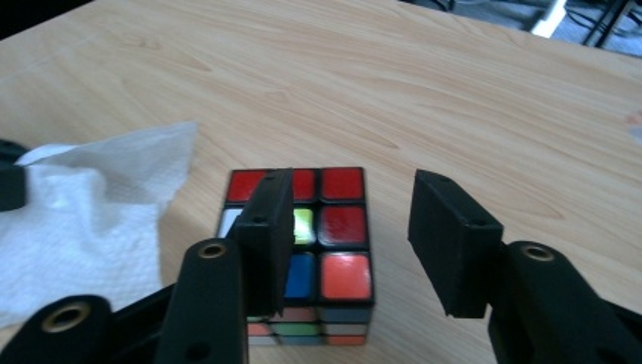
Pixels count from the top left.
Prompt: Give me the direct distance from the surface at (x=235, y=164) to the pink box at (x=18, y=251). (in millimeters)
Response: The camera can't see the pink box from here.

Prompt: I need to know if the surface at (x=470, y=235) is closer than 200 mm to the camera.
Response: yes

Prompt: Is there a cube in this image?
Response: yes

